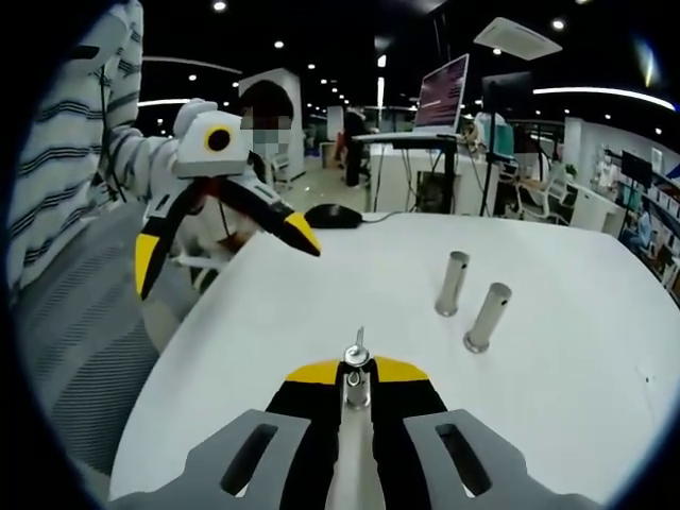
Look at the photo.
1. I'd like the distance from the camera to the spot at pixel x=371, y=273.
Approximately 28.2 centimeters.
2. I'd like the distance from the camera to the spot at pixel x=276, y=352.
Approximately 18.0 centimeters.
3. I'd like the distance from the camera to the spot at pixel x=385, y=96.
Approximately 416.1 centimeters.
